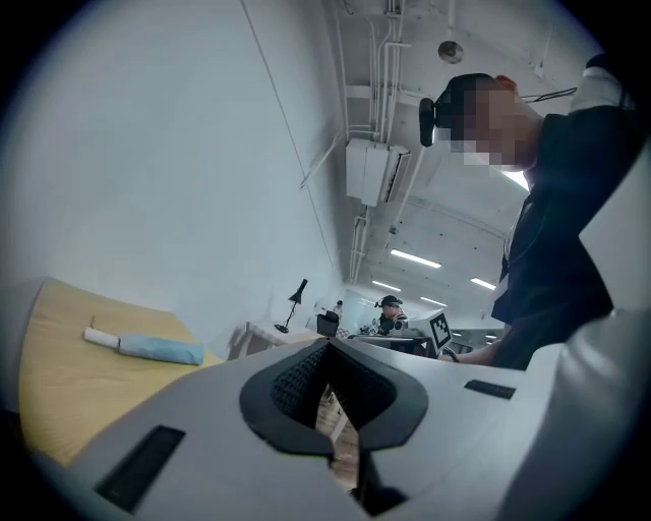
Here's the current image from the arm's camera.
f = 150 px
(1) Find the real distance, not the image one, between the spot at pixel column 338, row 122 and the spot at pixel column 338, row 280.
Solution: 13.5 ft
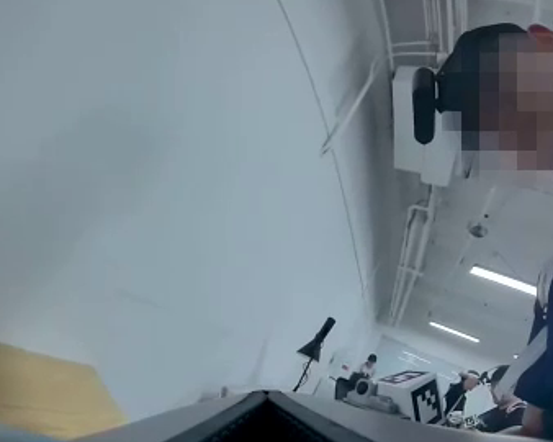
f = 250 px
(2) Find the real distance, not the image one, between the spot at pixel column 274, row 241 and the spot at pixel column 94, row 120.
Solution: 2.8 ft
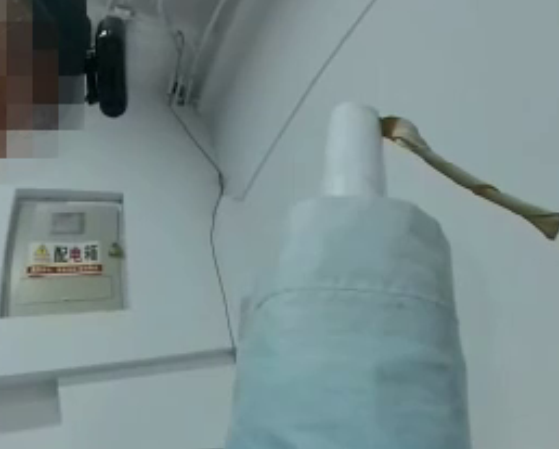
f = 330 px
(3) Find the real distance, not the image one, between the spot at pixel column 157, row 443 and the spot at pixel column 349, row 170.
Solution: 4.1 ft
